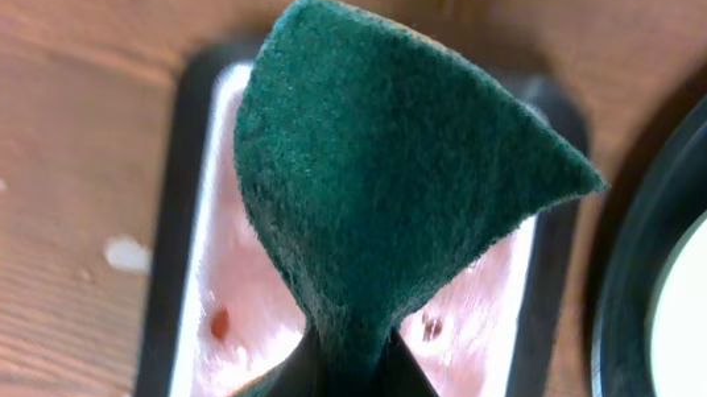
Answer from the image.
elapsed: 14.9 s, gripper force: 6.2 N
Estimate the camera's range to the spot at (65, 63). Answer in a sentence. From where the picture was taken, the spot at (65, 63) is about 24.1 cm away.
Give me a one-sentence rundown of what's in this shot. A piece of soft, fuzzy material is held at the gripper above a dark-rimmed tray on a wooden surface, with part of a round object at the right edge.
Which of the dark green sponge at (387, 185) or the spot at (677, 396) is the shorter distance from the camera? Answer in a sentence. The dark green sponge at (387, 185) and the spot at (677, 396) differ in depth, and the closer of them is the dark green sponge at (387, 185).
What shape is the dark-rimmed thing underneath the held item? It's rectangular with rounded corners.
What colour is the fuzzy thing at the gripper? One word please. Green
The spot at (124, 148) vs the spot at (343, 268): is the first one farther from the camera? Yes
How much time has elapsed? 14.9 s have elapsed.
